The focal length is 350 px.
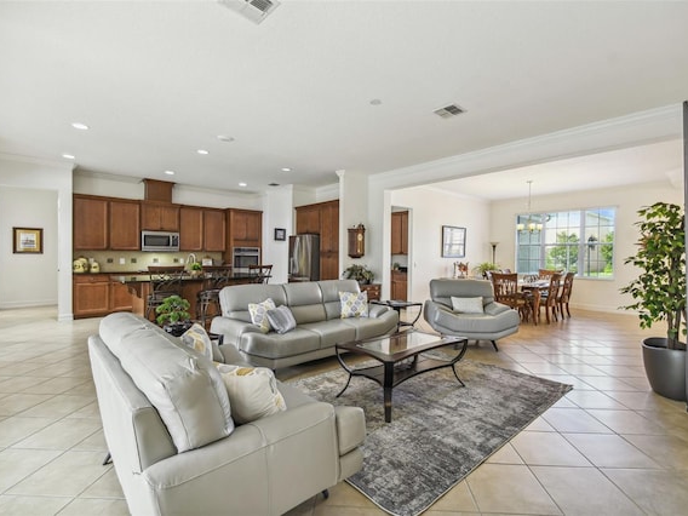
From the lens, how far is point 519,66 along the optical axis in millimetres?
2746

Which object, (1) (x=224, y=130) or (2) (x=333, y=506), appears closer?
(2) (x=333, y=506)

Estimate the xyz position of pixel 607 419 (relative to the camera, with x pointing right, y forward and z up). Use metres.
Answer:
(2.05, 2.62, -1.26)

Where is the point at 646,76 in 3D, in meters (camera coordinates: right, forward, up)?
(2.61, 2.89, 1.56)

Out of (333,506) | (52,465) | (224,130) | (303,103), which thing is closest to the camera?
(333,506)

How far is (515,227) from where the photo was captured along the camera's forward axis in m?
9.30

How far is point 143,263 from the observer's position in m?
7.77

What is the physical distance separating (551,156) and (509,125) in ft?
2.92

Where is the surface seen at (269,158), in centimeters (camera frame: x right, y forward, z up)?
(-120, 566, 163)

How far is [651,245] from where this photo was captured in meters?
3.02

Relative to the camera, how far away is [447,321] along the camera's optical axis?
4.50 m

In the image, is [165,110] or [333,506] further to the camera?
[165,110]

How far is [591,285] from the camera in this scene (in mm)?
7890

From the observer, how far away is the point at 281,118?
157 inches

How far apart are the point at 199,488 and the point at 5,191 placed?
9576 millimetres

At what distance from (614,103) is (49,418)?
5.76 m

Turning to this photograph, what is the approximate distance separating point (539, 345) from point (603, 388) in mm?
1528

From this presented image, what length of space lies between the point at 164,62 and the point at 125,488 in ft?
9.66

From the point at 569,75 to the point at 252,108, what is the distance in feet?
9.92

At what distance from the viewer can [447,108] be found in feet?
11.8

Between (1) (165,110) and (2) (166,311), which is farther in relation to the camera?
(1) (165,110)

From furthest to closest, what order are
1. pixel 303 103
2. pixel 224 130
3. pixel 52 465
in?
pixel 224 130 > pixel 303 103 > pixel 52 465

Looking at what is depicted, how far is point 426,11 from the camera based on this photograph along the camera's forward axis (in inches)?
84.7
